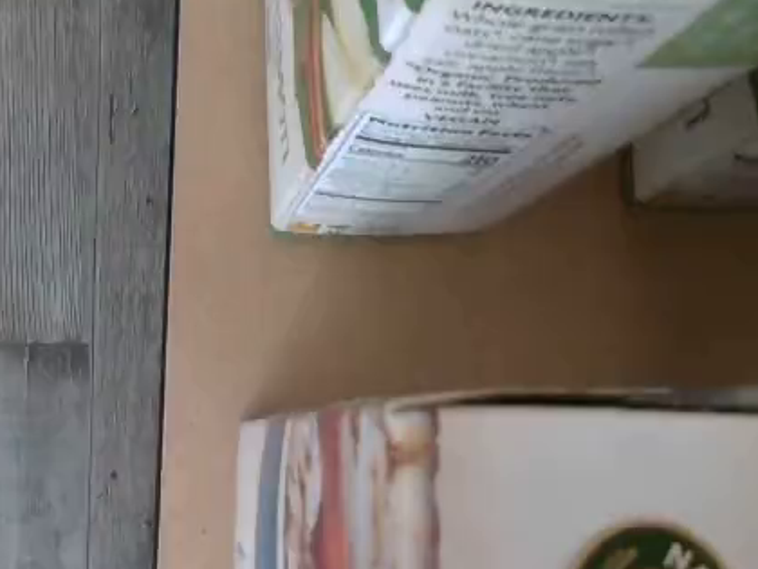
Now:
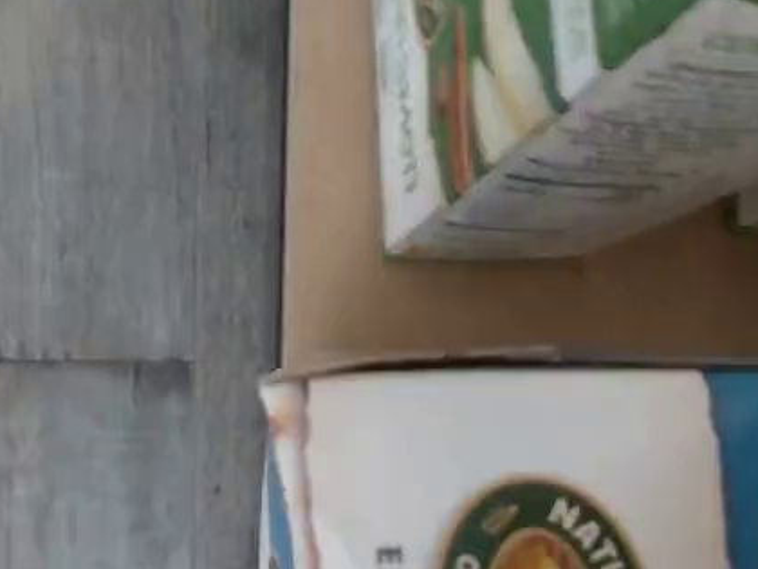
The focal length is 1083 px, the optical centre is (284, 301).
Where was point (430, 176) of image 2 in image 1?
[297, 142]
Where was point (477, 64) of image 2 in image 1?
[324, 19]
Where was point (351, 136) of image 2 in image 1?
[240, 109]
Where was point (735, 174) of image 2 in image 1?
[591, 137]
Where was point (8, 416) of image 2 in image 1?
out of view
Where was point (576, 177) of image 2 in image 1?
[427, 139]
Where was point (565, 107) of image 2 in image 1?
[388, 57]
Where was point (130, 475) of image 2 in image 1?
[24, 461]
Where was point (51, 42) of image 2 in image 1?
out of view
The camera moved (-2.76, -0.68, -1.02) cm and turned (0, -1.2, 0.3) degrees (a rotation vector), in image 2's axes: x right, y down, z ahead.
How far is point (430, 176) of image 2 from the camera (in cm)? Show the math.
Match in image 1: (297, 142)
Lens distortion: small
With the camera's turn undone = (297, 142) rotated by (0, 1.2, -0.3) degrees = (319, 142)
Parallax in x = 319 - 430 = -111 px
Pixels from centre = 319 - 284 = 35 px
Depth = (focal length * move right - pixels from centre * move ahead) / parallax = (1083 * (-2.76) - 35 * (-1.02)) / (-111) = (-2989.08 - (-35.7)) / (-111) = -2953.38 / (-111) = 26.6 cm
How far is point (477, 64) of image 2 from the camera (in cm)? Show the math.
Match in image 1: (324, 19)
Lens distortion: small
With the camera's turn undone = (324, 19) rotated by (0, 1.2, -0.3) degrees = (345, 18)
Parallax in x = 345 - 477 = -132 px
Pixels from centre = 345 - 284 = 61 px
Depth = (focal length * move right - pixels from centre * move ahead) / parallax = (1083 * (-2.76) - 61 * (-1.02)) / (-132) = (-2989.08 - (-62.22)) / (-132) = -2926.86 / (-132) = 22.2 cm
